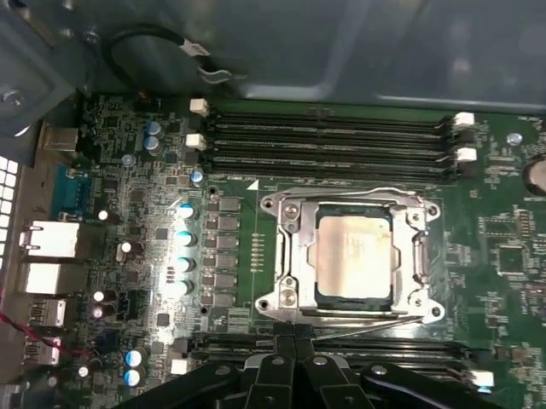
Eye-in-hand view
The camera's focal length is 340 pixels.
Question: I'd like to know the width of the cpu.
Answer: Looks like 0.044 m.

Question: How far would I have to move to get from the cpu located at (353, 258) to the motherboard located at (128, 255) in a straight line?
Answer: ~0.125 m

